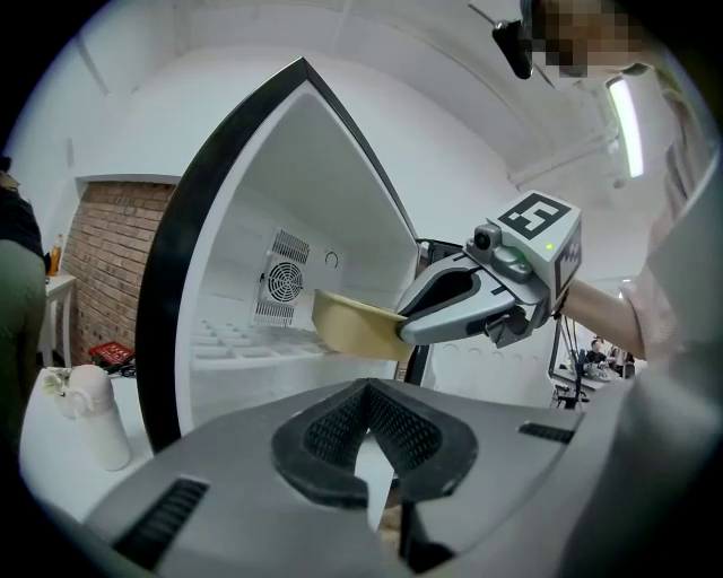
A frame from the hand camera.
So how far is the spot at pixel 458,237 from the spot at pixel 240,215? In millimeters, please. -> 1018
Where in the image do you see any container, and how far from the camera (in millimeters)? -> 347,326, 139 millimeters
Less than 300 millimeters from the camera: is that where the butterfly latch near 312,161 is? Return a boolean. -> not in this picture
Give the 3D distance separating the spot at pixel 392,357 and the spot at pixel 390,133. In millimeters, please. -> 1183
